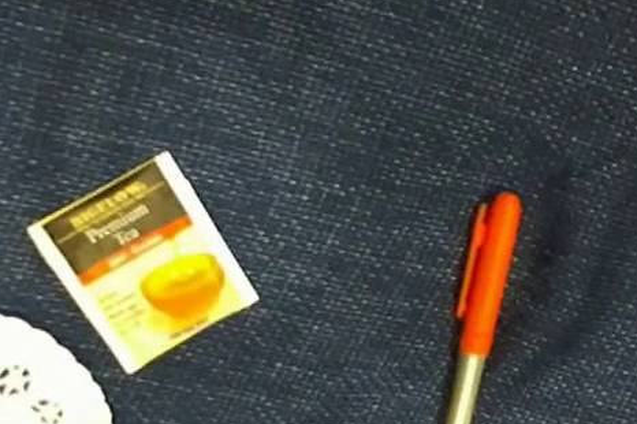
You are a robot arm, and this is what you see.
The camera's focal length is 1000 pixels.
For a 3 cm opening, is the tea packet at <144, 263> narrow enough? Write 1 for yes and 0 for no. 0
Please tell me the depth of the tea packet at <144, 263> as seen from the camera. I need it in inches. roughly 14 in
